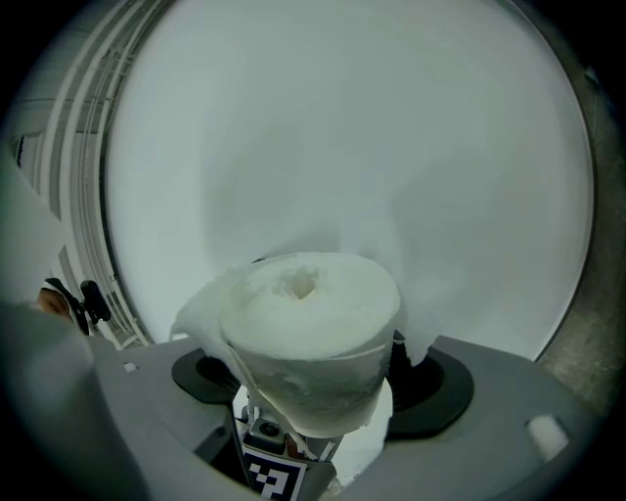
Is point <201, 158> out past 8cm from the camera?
Yep.

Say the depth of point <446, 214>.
It's about 15.1cm away.

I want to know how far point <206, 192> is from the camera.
The depth is 19.9cm.

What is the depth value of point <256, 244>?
21.5cm from the camera.

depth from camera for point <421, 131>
12.1cm.

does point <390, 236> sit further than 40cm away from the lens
Nope.

